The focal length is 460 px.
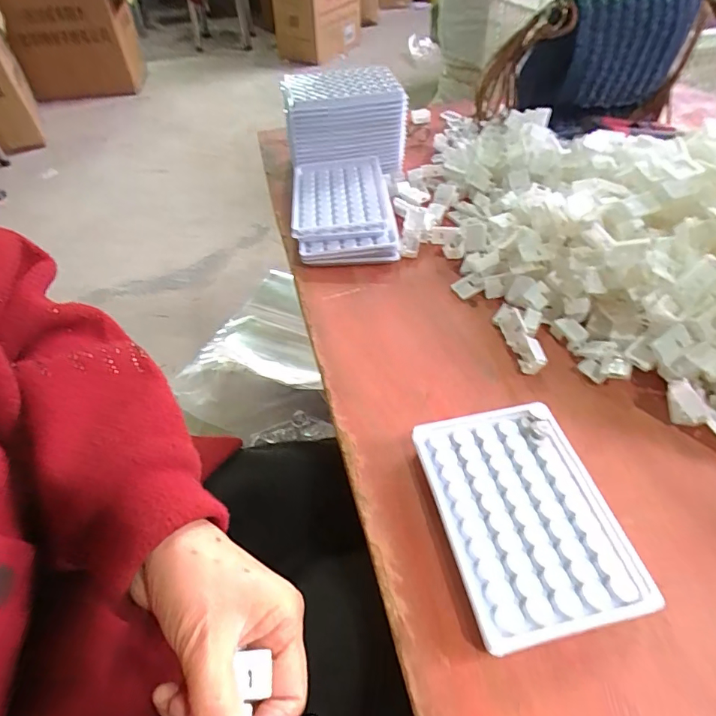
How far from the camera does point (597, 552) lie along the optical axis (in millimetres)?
253

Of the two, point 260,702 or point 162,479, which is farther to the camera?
point 162,479

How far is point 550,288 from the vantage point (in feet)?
1.268

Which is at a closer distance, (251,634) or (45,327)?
(251,634)

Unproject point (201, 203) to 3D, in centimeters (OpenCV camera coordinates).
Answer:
(-51.8, -51.0, 152.7)

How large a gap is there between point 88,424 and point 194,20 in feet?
8.383

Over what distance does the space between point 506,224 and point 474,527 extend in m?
0.289

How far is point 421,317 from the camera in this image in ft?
1.301

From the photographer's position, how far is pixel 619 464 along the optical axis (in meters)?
0.304

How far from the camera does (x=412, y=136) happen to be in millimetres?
611

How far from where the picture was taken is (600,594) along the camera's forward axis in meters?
0.239

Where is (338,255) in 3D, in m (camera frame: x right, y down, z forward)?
(-0.018, -0.097, 0.438)

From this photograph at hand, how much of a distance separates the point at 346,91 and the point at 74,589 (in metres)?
0.506

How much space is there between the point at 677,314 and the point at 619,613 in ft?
0.671

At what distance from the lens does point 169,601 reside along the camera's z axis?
223mm

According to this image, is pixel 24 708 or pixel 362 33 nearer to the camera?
pixel 24 708

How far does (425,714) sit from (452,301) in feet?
0.980

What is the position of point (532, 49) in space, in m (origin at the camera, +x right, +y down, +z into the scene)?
(0.209, -0.370, 0.553)

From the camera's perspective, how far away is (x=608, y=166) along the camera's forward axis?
443 mm

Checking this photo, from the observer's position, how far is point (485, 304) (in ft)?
1.336

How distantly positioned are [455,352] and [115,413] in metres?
0.243

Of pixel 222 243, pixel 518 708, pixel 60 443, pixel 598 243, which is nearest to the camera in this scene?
pixel 518 708

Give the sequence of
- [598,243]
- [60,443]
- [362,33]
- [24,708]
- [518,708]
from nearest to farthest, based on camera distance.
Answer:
[518,708] → [60,443] → [24,708] → [598,243] → [362,33]
